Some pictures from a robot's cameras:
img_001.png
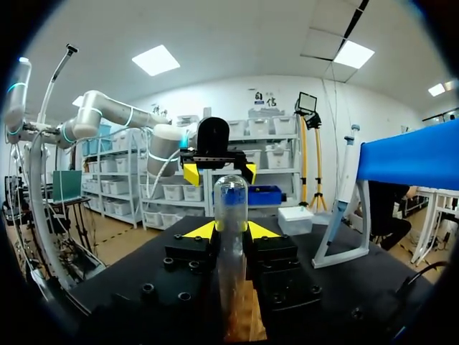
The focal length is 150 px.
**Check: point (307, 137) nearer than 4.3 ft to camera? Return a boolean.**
False

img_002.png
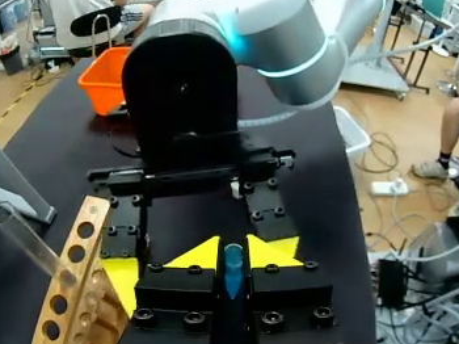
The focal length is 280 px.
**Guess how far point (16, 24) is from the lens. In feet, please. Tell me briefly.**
Depth: 10.6 ft.

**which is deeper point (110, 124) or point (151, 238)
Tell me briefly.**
I'd go with point (110, 124).

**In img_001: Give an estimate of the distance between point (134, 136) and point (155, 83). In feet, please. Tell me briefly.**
I'd say 3.6 ft.

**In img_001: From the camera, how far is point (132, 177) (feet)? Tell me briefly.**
Approximately 7.5 ft.

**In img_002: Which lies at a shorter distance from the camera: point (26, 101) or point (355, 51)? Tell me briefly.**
Point (26, 101) sits closer.

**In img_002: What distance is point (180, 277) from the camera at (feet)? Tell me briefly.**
Roughly 0.3 ft from the viewpoint.

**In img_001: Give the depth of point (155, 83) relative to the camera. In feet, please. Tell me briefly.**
That's 7.6 ft.

